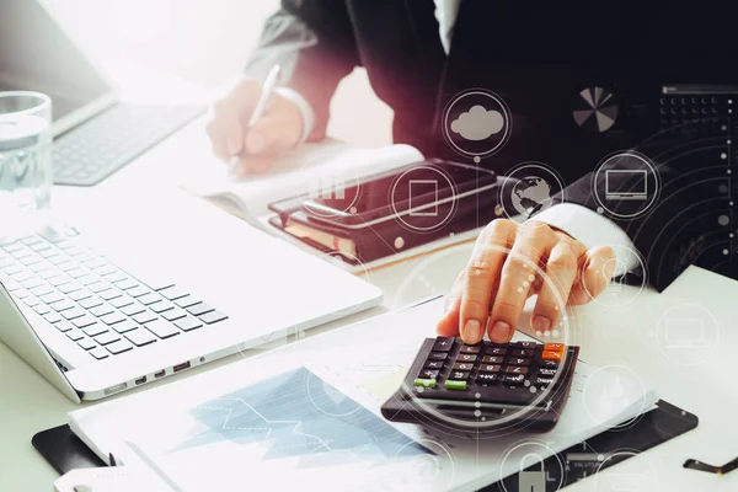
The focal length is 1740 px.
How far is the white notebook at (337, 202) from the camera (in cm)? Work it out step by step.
Edge pixels: (177, 174), (494, 198)
Real span ≈ 29.0 cm
Span in pixels = √((494 - 177)² + (198 - 174)²) = 318 px
Distance from the camera = focal length · real span / span in pixels = 1740 · 29.0 / 318 = 158.7 cm
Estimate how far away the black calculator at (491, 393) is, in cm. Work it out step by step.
Edge pixels: (385, 400), (564, 409)
Real span ≈ 11.9 cm
Span in pixels = √((564 - 385)² + (409 - 400)²) = 179 px
Distance from the camera = focal length · real span / span in pixels = 1740 · 11.9 / 179 = 115.7 cm
